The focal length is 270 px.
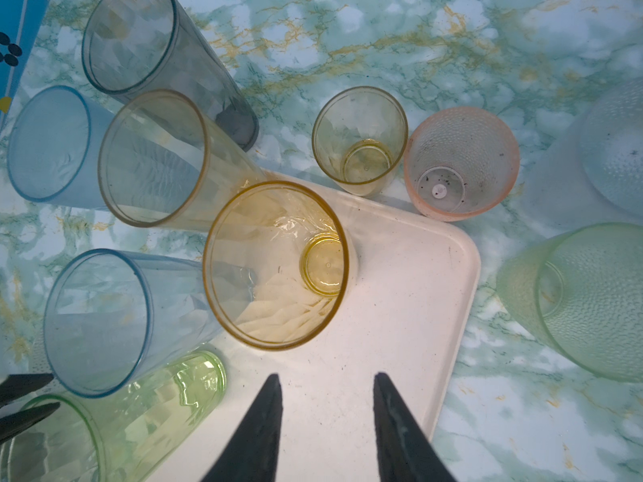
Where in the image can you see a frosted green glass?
(607, 300)

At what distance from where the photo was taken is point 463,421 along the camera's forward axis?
0.778 ft

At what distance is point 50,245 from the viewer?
1.270ft

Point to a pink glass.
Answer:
[462, 163]

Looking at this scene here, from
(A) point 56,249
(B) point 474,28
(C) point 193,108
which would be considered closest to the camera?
(C) point 193,108

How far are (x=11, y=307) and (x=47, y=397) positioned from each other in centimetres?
35.0

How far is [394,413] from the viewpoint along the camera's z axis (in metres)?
0.07

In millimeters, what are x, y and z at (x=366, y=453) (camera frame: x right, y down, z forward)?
(42, 183, 253)

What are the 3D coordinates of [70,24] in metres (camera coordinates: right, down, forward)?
(-0.393, -0.317, 0.421)

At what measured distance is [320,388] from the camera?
10.59 inches

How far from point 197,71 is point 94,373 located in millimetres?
207

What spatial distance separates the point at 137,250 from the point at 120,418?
221 mm

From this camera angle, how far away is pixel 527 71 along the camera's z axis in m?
0.25

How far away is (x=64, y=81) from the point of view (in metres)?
0.41

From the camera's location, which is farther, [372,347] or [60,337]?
[372,347]

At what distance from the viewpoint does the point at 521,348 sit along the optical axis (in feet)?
0.76

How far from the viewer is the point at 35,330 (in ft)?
1.24

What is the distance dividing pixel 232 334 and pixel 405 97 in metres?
0.26

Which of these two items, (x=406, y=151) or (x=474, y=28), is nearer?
(x=406, y=151)

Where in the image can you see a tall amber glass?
[277, 268]
